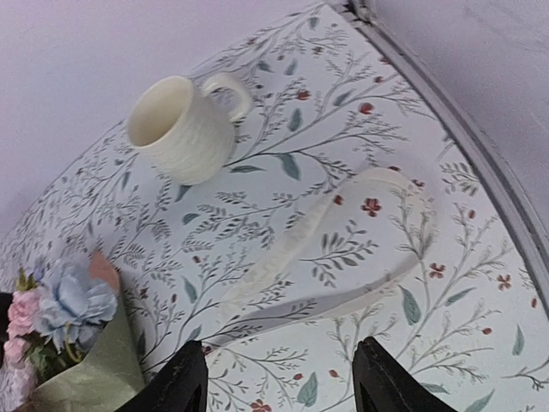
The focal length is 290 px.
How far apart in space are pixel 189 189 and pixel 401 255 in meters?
0.234

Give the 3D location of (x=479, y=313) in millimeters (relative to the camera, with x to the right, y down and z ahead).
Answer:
(163, 87, 183)

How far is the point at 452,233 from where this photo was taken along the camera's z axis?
0.212 meters

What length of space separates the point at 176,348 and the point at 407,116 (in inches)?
13.07

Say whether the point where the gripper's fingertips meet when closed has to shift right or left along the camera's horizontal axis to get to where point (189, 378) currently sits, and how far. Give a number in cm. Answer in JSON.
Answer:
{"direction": "left", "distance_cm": 2.8}

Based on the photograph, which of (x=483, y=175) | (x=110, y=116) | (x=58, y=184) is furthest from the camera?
(x=58, y=184)

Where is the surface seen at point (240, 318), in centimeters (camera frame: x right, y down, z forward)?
(-3.3, 10.6, 25.5)

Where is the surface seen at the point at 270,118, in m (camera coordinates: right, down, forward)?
(-0.006, -0.096, 0.316)

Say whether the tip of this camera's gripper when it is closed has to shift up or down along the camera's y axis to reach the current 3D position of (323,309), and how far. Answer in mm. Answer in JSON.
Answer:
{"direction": "down", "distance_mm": 36}

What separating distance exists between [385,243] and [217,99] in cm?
25.2

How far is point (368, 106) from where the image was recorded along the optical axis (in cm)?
27.7

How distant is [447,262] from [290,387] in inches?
6.64

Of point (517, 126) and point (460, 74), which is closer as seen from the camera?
point (517, 126)

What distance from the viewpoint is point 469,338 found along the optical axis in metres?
0.180

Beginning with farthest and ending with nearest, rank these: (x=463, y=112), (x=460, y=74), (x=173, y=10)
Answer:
1. (x=173, y=10)
2. (x=463, y=112)
3. (x=460, y=74)

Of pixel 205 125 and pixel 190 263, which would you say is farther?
pixel 190 263

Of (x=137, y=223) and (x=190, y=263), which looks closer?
(x=190, y=263)

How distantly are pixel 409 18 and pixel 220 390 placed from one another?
467 mm

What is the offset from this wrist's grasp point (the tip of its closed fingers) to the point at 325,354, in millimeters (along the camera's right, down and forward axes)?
(40, 72, 125)

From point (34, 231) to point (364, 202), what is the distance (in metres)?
0.613

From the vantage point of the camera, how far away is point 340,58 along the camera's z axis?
310 millimetres

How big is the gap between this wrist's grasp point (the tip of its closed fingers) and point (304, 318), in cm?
15.0

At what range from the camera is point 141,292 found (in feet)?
1.002

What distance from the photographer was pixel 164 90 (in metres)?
0.284

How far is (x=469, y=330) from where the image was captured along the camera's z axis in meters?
0.182

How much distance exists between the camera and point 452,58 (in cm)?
25.6

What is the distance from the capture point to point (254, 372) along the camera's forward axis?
0.233m
